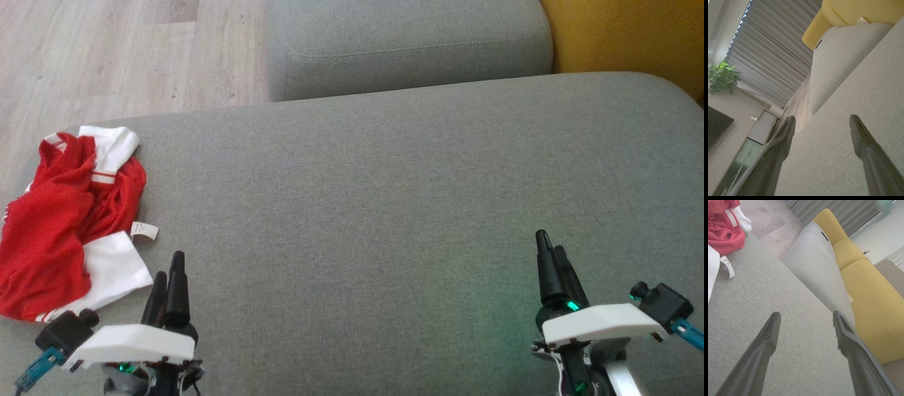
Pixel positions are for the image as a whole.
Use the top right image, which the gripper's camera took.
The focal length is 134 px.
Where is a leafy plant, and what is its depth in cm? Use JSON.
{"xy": [721, 77], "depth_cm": 299.3}
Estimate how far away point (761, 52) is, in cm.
362.1
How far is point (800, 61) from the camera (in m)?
3.766
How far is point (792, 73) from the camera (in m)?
3.941
